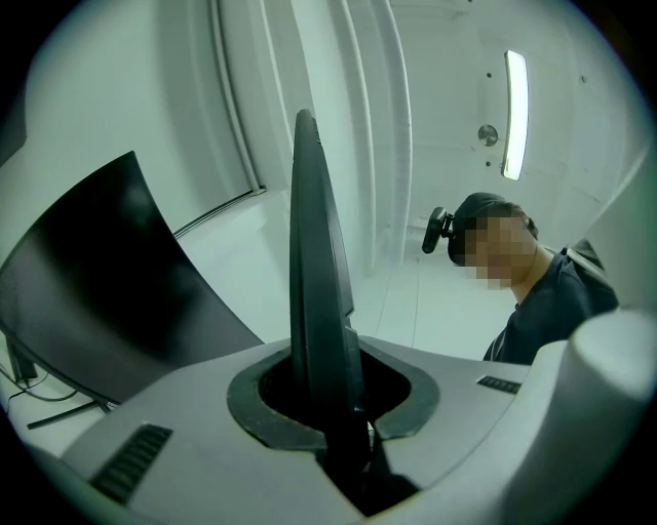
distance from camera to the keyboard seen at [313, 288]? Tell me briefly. Roughly 3.1 in.
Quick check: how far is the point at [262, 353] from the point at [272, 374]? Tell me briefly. 0.7 in or so.
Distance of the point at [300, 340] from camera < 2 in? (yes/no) no
